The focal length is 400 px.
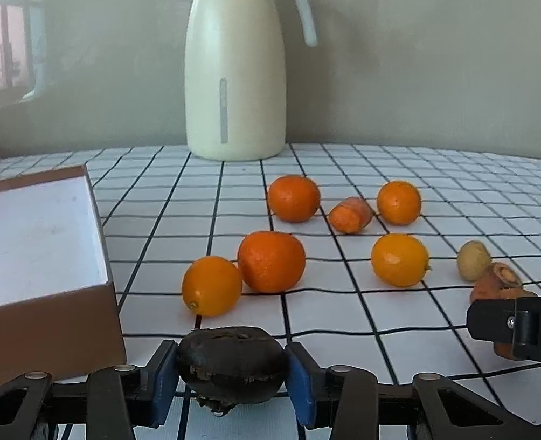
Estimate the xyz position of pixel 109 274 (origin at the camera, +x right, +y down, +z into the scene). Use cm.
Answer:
(-7.0, 2.3, 16.3)

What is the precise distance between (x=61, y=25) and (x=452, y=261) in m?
0.64

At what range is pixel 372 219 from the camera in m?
0.34

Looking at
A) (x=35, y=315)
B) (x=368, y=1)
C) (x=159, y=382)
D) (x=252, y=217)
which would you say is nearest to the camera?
(x=159, y=382)

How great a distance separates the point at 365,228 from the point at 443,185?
0.18 m

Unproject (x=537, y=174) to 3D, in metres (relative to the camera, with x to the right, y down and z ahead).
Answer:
(0.417, -0.079, 0.525)

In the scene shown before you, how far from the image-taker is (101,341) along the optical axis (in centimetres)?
16.0

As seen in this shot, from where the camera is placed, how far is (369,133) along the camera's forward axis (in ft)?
2.07

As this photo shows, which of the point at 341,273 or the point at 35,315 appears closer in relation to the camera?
the point at 35,315

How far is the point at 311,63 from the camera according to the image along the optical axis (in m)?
0.59

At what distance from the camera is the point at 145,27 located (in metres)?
0.55

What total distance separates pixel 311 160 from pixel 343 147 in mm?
104

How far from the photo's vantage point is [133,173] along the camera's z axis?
1.499 ft

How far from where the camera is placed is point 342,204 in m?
0.30

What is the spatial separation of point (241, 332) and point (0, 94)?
0.67 meters

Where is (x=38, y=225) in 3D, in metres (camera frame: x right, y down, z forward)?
(-0.197, 0.002, 0.304)

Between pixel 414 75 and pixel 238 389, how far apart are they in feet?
2.01

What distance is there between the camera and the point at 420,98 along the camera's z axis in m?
0.61

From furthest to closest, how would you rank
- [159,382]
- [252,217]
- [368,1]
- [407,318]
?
[368,1] > [252,217] > [407,318] > [159,382]

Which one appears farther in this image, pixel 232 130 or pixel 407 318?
pixel 232 130

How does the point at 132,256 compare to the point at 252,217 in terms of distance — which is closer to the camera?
the point at 132,256

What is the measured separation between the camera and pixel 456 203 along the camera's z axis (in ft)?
1.28
